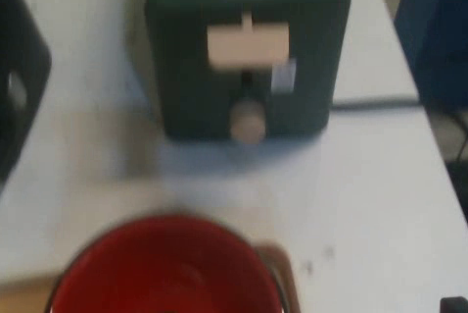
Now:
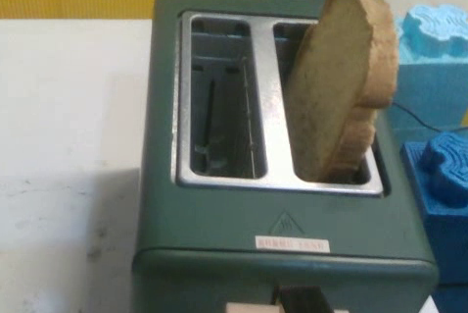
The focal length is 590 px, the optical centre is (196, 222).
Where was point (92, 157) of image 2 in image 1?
out of view
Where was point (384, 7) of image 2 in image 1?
out of view
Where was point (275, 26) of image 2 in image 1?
out of view
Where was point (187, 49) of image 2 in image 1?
out of view
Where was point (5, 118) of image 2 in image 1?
out of view
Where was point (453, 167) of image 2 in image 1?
out of view
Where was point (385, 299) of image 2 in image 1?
[319, 21]
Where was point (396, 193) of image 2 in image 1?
out of view
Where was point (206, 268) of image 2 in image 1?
[192, 9]
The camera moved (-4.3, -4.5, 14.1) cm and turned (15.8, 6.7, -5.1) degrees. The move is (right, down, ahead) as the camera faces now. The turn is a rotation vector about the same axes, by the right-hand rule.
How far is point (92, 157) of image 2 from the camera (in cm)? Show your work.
Match in image 1: out of view, so can't triangulate
Depth by eye ≈ 49.0 cm
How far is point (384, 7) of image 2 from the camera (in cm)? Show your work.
Match in image 1: out of view, so can't triangulate
Depth by eye ≈ 27.3 cm
